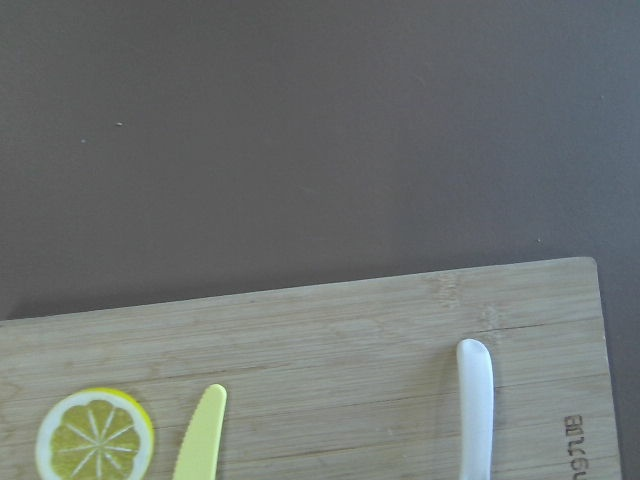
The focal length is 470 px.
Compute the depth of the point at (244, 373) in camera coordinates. 24.4 centimeters
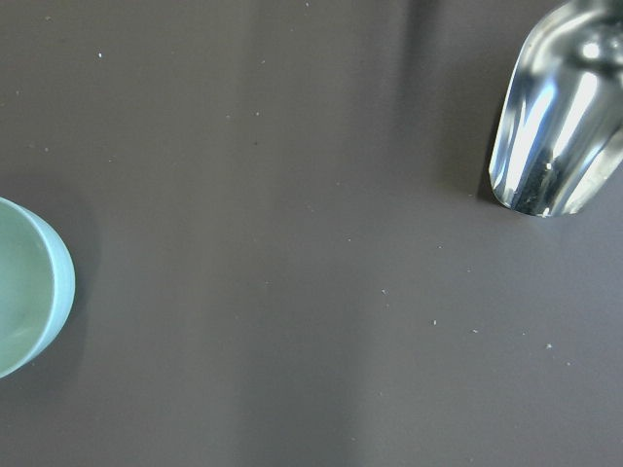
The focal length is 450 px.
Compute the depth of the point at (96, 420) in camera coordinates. 35.7 centimeters
